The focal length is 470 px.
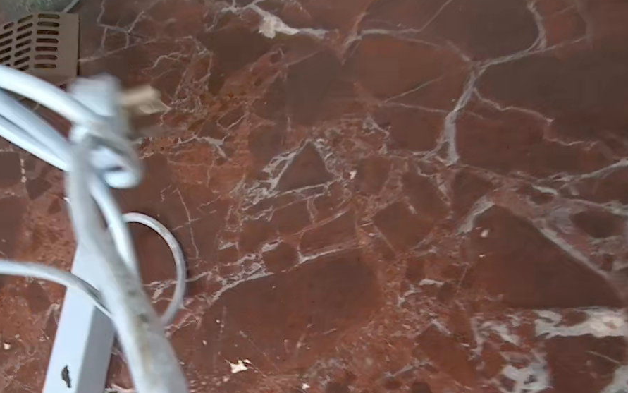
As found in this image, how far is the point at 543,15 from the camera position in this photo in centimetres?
43.1

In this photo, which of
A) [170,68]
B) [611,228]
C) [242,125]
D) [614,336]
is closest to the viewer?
[614,336]

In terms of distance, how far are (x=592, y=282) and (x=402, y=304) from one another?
116 millimetres

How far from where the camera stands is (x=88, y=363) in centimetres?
32.4

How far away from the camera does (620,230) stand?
1.158 ft

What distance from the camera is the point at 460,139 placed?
0.396 metres

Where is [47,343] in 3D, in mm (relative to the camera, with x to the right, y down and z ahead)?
(-232, 118, 368)

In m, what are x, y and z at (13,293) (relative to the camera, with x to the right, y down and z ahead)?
(-0.279, 0.081, 0.392)

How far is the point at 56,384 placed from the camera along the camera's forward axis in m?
0.308

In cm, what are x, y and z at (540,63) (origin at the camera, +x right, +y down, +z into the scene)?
(16.3, -8.7, 41.4)

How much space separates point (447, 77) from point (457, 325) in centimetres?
18.6

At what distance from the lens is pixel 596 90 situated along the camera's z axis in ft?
1.304

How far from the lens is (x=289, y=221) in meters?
0.386

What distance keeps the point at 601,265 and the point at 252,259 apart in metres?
0.234

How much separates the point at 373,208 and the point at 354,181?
26 mm

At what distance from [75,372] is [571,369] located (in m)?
0.334

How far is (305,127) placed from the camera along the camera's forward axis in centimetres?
42.0

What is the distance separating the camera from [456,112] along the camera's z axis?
40.6 centimetres

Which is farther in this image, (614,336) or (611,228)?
(611,228)

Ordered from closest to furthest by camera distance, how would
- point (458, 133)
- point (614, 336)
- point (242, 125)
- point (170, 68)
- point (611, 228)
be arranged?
point (614, 336) → point (611, 228) → point (458, 133) → point (242, 125) → point (170, 68)

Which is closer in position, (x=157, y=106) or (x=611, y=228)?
(x=611, y=228)

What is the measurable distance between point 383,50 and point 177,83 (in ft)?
0.613

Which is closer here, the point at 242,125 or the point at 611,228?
the point at 611,228
